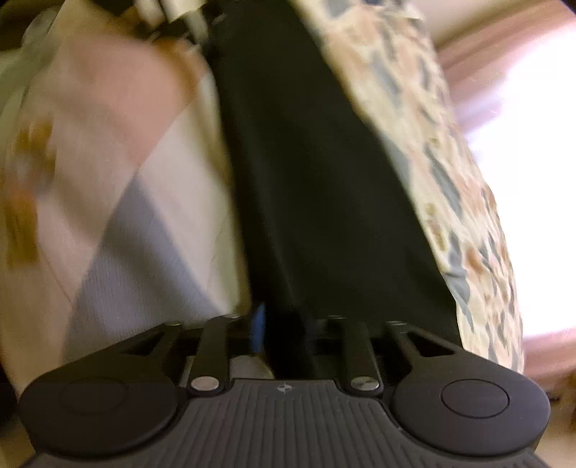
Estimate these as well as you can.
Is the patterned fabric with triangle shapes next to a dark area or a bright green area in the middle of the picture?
Dark

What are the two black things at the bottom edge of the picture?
Gripper fingers

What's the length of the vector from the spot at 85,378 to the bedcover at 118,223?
~7.8 cm

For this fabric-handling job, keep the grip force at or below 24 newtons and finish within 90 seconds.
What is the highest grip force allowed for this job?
The highest grip force allowed is 24 newtons.

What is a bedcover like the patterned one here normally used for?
Covering a bed

